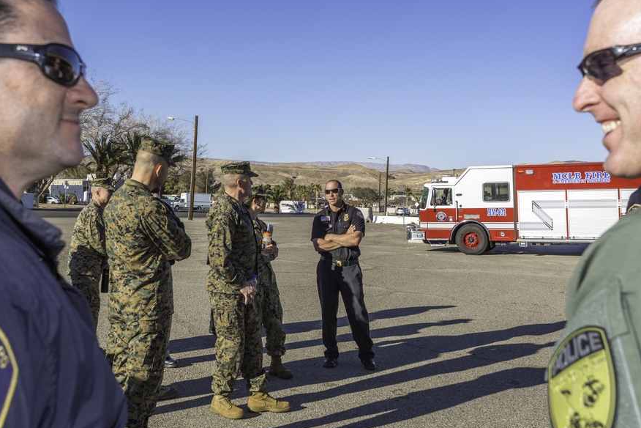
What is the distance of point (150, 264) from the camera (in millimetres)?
3877

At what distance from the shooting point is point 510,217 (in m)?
18.5

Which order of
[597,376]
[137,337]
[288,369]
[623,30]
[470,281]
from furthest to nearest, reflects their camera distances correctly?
[470,281] > [288,369] > [137,337] > [623,30] > [597,376]

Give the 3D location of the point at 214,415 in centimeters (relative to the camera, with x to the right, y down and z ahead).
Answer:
(-87, 166, 463)

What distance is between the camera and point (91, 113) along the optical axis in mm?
42753

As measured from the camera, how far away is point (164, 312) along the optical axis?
12.5 feet

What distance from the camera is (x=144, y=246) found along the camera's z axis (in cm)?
385

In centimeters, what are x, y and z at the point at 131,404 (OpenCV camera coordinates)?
(-117, 117, 346)

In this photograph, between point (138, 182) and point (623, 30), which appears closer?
point (623, 30)

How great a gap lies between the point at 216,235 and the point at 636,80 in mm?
3959

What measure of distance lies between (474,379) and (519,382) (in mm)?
439

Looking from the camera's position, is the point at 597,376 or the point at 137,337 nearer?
the point at 597,376

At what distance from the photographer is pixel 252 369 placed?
4854 mm

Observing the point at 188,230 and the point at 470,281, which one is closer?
the point at 470,281

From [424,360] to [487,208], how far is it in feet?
43.1

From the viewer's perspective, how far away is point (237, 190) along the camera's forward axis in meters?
5.03

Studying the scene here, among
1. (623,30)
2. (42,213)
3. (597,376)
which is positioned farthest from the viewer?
(42,213)

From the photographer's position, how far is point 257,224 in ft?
20.0

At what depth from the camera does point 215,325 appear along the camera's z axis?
473 centimetres

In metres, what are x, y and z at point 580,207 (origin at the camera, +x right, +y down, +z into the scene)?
(8.24, -0.22, 17.92)

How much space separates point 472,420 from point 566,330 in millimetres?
3957

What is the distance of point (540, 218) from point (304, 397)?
593 inches

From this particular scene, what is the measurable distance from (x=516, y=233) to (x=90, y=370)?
18808mm
